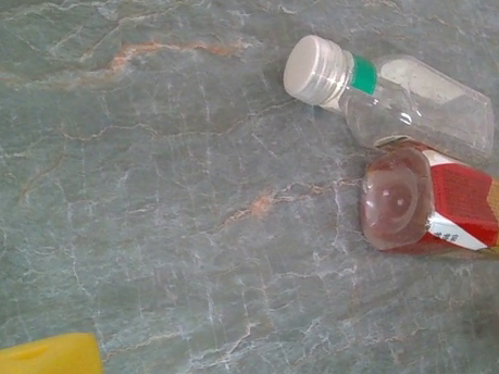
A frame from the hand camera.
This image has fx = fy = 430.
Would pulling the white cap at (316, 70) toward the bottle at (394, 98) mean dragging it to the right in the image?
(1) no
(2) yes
2
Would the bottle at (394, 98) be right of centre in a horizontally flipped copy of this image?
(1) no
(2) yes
1
